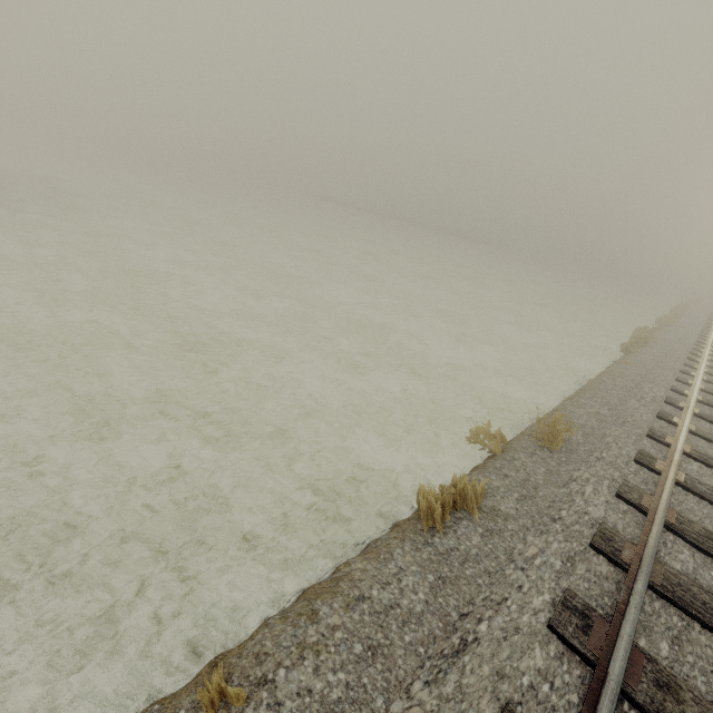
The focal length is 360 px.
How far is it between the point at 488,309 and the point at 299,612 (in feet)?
62.5

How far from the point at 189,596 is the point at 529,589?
3609mm

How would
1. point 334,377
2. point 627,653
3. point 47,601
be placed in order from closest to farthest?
point 627,653
point 47,601
point 334,377

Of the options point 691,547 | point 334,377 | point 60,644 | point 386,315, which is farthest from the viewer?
point 386,315

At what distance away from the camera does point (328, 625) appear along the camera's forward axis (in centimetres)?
300

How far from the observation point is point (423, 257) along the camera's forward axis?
103 ft

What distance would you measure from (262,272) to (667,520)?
1542 centimetres

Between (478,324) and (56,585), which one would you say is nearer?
(56,585)

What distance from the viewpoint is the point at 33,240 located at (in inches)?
496

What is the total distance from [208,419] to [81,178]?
31.0 metres

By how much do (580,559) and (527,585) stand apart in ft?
2.91

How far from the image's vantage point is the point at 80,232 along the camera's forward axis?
14.6m

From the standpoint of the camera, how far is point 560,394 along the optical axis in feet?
34.4

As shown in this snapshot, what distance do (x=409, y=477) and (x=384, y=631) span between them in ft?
11.5

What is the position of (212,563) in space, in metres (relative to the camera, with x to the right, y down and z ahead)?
(-1.75, 2.51, 4.34)

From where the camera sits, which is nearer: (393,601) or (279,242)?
(393,601)

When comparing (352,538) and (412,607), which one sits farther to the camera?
(352,538)

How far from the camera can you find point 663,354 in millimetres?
14258

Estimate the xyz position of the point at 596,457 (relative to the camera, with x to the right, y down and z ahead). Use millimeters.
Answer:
(4117, 1729, 6113)

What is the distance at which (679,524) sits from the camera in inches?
189

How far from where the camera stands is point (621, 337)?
66.7ft

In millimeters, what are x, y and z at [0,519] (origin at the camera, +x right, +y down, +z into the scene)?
(-4236, 1942, 4242)

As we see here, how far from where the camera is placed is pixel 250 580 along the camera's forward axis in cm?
424
